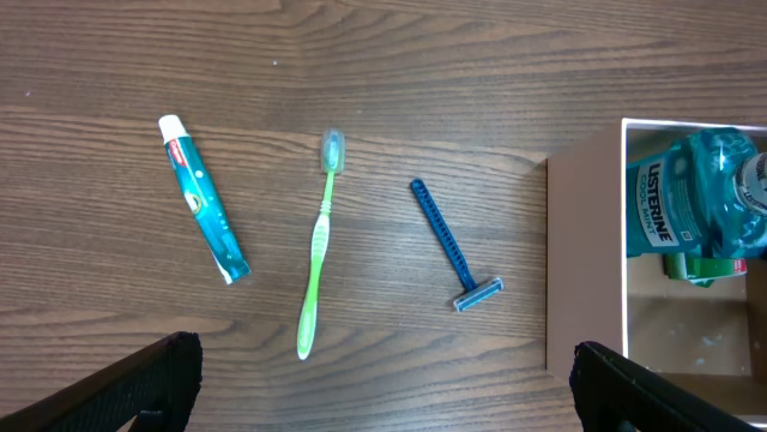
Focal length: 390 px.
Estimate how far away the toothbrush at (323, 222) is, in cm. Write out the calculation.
Physical size ≈ 18.4 cm
Opposite edges: (306, 357), (336, 130)
Apparent size = sqrt((336 - 306)^2 + (357 - 130)^2) = 229 px
Distance from the camera = focal length * physical size / apparent size = 390 * 18.4 / 229 = 31.3 cm
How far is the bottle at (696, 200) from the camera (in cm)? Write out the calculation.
Physical size ≈ 7.2 cm
Opposite edges: (696, 133), (696, 256)
Apparent size = 256 - 133 = 123 px
Distance from the camera = focal length * physical size / apparent size = 390 * 7.2 / 123 = 22.8 cm
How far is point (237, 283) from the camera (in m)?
0.319
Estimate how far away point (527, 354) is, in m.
0.327
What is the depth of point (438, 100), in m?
0.346
